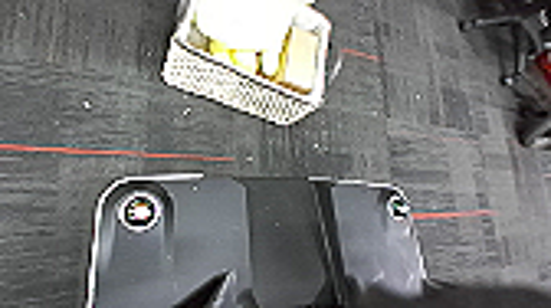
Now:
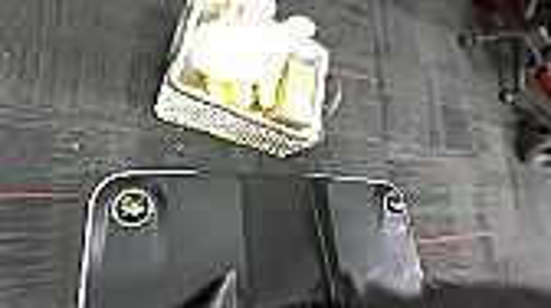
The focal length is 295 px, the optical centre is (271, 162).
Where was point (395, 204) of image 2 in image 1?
moved
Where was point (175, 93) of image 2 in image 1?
[181, 50]
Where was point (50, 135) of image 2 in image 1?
[63, 94]
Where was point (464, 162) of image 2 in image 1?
[464, 142]
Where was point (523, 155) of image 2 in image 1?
[523, 139]
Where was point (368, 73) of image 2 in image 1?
[368, 51]
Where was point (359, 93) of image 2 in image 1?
[359, 70]
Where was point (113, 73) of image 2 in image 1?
[122, 39]
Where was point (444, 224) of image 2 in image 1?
[444, 201]
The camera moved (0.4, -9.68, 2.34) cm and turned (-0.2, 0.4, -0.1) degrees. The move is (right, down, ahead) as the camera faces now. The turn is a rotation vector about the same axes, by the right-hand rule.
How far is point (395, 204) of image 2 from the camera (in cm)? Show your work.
Match in image 1: it moved, so can't triangulate
Estimated depth: about 66.7 cm
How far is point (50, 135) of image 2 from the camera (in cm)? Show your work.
Match in image 1: (63, 94)
Lens distortion: small
With the camera's turn undone = (63, 94) rotated by (0.2, -0.4, 0.1) degrees = (60, 92)
Disparity in y = 92 - 135 = -43 px
Pixels from centre = 92 - 162 = -70 px
Depth = (focal length * move down - pixels from centre * move ahead) / disparity = (295 * (-9.68) - (-70) * 2.34) / (-43) = (-2855.6 - (-163.8)) / (-43) = -2691.8 / (-43) = 62.6 cm
